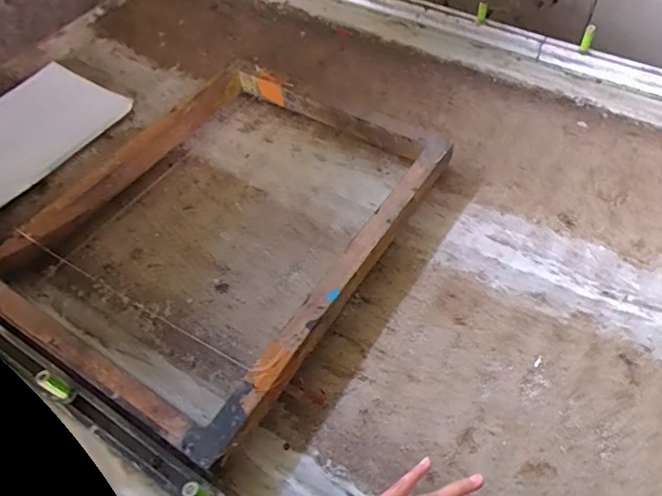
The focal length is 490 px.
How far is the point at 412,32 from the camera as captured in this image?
90.0 cm

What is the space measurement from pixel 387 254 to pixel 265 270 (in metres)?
0.160

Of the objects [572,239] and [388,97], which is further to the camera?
[388,97]

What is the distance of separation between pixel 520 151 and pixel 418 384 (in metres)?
0.401

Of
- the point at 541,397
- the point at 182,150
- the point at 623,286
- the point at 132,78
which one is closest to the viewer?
the point at 541,397

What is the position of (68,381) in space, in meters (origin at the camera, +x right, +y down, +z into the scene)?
(-0.304, 0.156, 0.610)

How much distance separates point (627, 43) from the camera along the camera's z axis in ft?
3.598

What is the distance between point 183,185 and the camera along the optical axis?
739 millimetres

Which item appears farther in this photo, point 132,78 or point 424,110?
point 132,78

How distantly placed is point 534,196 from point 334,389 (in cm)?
38.1

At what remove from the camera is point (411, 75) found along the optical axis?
2.754ft

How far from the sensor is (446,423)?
0.505 m

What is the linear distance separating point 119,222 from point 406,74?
51.4cm

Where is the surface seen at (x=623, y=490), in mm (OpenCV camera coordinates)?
(279, 231, 449)

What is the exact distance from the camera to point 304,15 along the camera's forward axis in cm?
97.3

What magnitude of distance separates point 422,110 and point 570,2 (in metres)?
0.620

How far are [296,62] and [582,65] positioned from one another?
0.504 meters

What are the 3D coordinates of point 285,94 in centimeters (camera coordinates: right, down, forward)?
(-7.0, -24.4, 78.8)

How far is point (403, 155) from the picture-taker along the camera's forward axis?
724 millimetres

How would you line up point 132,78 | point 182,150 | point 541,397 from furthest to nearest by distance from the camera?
point 132,78 → point 182,150 → point 541,397

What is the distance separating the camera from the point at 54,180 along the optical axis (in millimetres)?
780

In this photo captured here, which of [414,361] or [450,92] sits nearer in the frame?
[414,361]

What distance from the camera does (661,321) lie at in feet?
1.773
